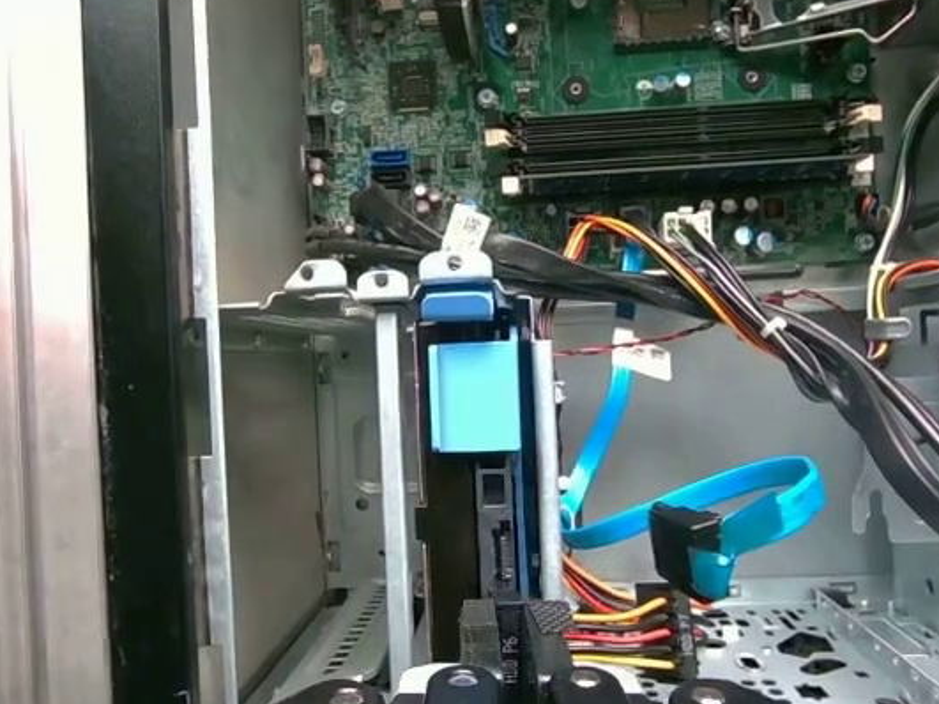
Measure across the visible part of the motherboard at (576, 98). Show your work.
True span ≈ 24.0 cm
Opposite edges: (306, 98), (870, 98)
Span in the image = 870 - 306 = 564 px
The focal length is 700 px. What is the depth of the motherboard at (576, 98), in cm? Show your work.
Distance = focal length * true span / span in the image = 700 * 24.0 / 564 = 29.8 cm
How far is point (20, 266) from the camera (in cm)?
34.5
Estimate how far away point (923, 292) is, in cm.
25.7
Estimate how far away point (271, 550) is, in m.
0.250
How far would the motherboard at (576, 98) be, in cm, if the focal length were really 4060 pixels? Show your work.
Distance = focal length * true span / span in the image = 4060 * 24.0 / 564 = 172.8 cm
